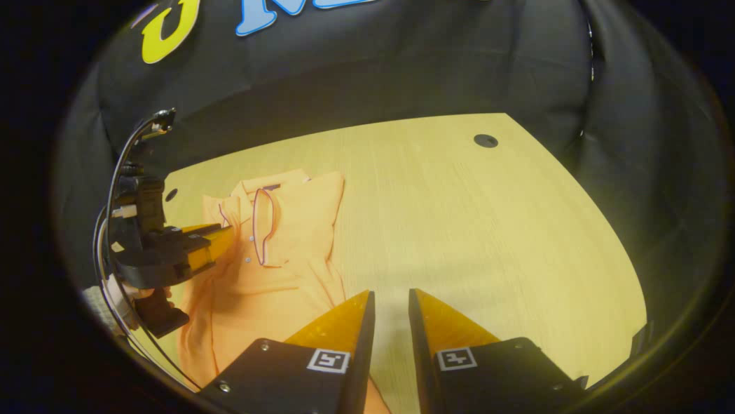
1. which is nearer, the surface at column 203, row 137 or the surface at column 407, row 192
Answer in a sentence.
The surface at column 407, row 192 is closest.
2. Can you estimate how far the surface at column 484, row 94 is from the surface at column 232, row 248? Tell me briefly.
Approximately 68.8 cm.
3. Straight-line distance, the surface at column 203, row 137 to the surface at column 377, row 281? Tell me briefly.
approx 67.7 cm
